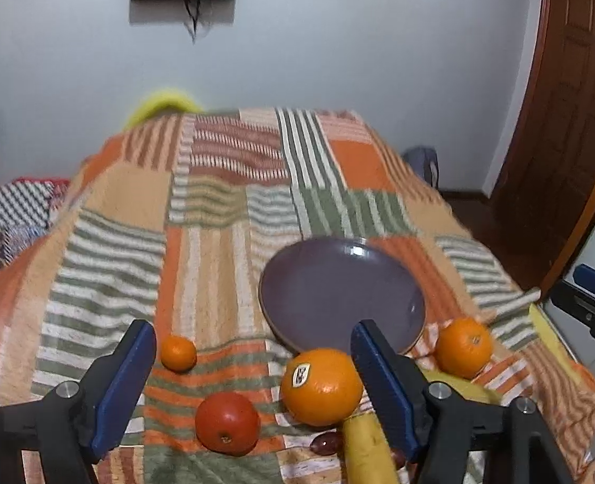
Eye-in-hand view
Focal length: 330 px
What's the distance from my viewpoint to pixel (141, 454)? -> 17.8cm
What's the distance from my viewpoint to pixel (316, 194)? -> 55.2cm
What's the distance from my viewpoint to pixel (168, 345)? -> 27.0cm
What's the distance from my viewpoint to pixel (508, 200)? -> 192.5cm
